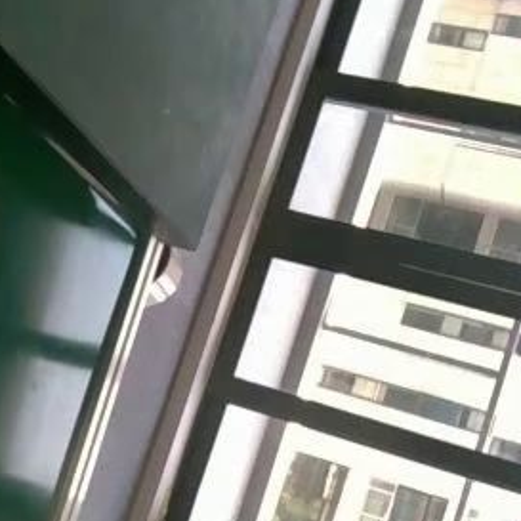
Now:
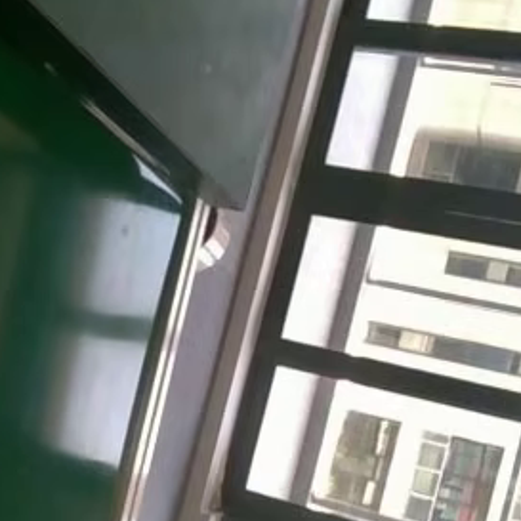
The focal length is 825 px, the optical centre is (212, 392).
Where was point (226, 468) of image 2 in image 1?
[169, 502]
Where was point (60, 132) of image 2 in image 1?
[18, 161]
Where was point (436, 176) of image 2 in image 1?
[397, 230]
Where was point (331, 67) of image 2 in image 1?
[300, 116]
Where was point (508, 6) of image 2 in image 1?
[477, 73]
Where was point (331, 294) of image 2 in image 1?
[286, 337]
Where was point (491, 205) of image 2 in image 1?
[448, 262]
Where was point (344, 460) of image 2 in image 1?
[290, 502]
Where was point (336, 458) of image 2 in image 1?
[282, 499]
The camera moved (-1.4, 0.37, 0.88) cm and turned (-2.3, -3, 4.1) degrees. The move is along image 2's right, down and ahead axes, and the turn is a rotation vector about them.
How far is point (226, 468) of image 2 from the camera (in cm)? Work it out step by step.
Same point in image 1: (169, 502)
Lens distortion: small
With the camera's turn undone = (169, 502) rotated by (2.3, 3, -4.1) degrees = (219, 470)
Shift in x = 219 - 226 = -7 px, too small to triangulate
Depth ≈ 287.2 cm
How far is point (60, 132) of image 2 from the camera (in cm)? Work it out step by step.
Same point in image 1: (18, 161)
Lens distortion: small
With the camera's turn undone = (18, 161) rotated by (2.3, 3, -4.1) degrees = (44, 141)
Shift in x = 44 - 60 = -16 px
Pixels from centre = 44 - 212 = -168 px
Depth = (focal length × move right - pixels from centre × move ahead) / shift = (825 × (-1.4) - (-168) × 0.88) / (-16) = (-1155 - (-147.84)) / (-16) = -1007.16 / (-16) = 62.9 cm
